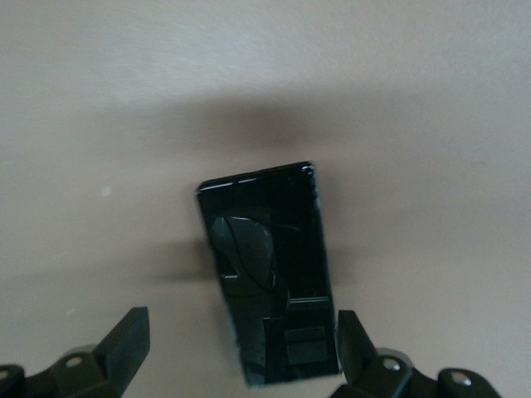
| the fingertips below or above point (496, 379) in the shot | Above |
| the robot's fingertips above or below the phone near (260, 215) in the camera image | Below |
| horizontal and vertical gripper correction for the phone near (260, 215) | Right: 0 inches; up: 2 inches |
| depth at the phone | 8 inches |
